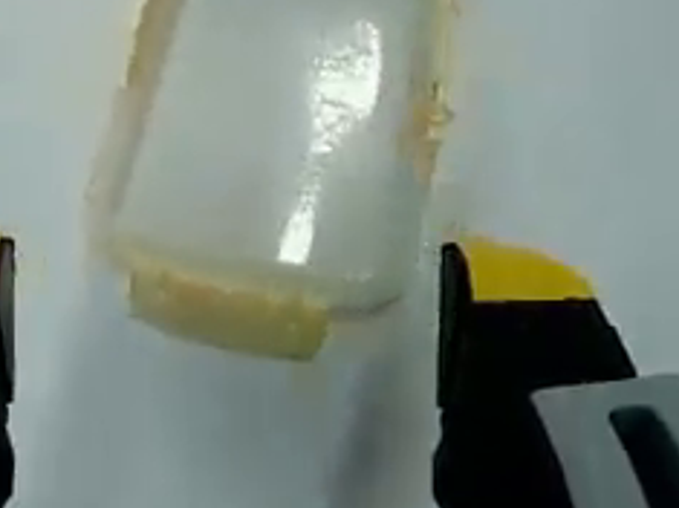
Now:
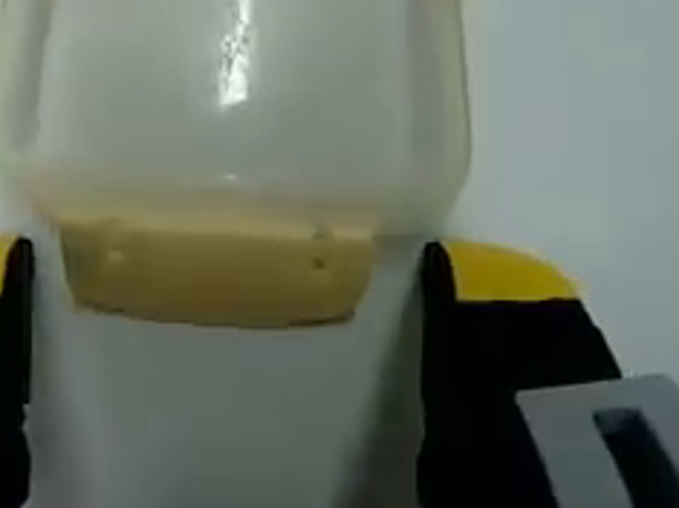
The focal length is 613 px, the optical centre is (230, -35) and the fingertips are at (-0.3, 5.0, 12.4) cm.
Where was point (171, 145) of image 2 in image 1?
[214, 226]
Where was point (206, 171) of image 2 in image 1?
[232, 248]
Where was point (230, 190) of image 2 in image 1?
[246, 262]
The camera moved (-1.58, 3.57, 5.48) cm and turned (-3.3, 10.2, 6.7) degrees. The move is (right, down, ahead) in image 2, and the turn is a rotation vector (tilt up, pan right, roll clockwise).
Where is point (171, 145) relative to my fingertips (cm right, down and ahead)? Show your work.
Same point in image 1: (214, 226)
Lens distortion: too large to triangulate
Depth by eye ≈ 13.4 cm
Right of the camera ≈ -1.3 cm
Down from the camera ≈ 4.1 cm
Offset = (right, down, depth) - fingertips = (-1.3, 4.1, 13.4) - (-0.3, 5.0, 12.4) = (-1.0, -0.9, 1.0) cm
Is that point where the fingertips would close? maybe
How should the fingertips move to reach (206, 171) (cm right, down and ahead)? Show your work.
Same point in image 1: (232, 248)
Lens distortion: too large to triangulate
Depth by eye ≈ 13.1 cm
Right of the camera ≈ -0.5 cm
Down from the camera ≈ 4.6 cm
Offset = (right, down, depth) - fingertips = (-0.5, 4.6, 13.1) - (-0.3, 5.0, 12.4) = (-0.2, -0.4, 0.7) cm
Is that point where the fingertips would close? maybe
